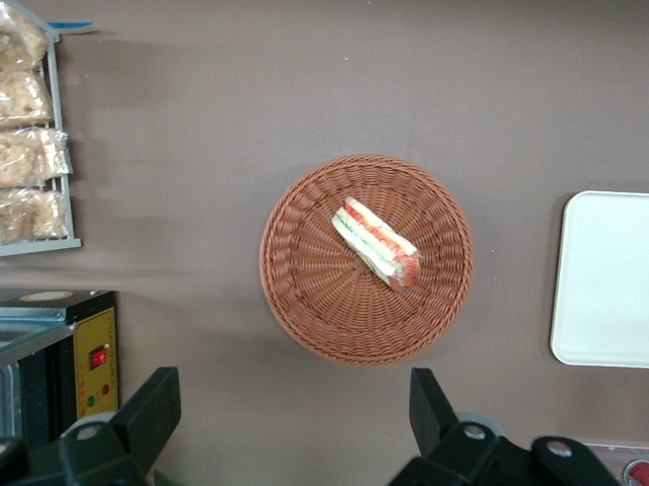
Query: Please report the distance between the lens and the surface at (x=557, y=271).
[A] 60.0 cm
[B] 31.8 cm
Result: [A]
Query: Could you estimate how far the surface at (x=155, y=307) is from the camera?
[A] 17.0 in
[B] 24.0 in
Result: [B]
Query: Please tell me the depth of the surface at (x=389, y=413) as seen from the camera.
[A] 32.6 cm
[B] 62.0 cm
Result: [B]
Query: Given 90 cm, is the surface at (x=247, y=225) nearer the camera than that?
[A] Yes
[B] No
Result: [A]
